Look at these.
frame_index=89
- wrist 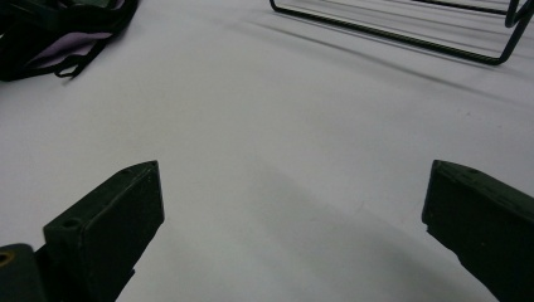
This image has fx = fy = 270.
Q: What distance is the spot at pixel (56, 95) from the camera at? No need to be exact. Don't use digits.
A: eleven inches
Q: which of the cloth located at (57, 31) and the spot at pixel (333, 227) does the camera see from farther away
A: the cloth located at (57, 31)
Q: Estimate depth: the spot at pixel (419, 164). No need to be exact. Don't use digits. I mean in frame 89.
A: six inches
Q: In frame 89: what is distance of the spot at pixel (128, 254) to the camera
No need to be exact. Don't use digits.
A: three inches
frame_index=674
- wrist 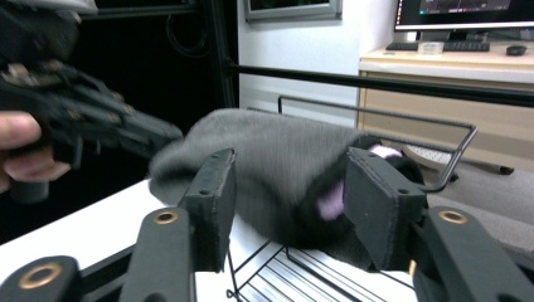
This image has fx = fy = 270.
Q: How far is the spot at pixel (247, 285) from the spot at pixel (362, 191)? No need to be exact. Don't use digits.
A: fourteen inches
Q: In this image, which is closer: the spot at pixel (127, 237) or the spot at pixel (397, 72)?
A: the spot at pixel (127, 237)
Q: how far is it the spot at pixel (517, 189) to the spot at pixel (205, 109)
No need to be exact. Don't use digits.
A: seventy-three inches
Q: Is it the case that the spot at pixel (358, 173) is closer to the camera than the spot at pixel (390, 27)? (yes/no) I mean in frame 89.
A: yes
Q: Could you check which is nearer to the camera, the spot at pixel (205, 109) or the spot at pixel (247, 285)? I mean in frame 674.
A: the spot at pixel (247, 285)
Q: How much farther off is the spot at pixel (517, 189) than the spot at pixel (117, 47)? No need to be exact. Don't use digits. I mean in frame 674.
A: eight inches
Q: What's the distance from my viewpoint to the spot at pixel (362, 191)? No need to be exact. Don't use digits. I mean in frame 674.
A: four inches
